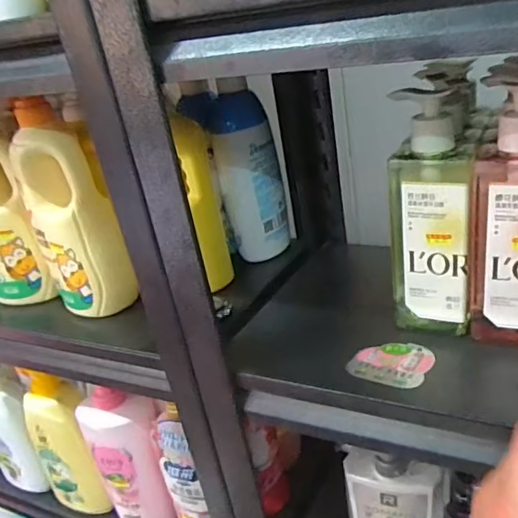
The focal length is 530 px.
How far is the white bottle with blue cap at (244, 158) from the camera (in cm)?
66.0
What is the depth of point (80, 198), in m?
0.549
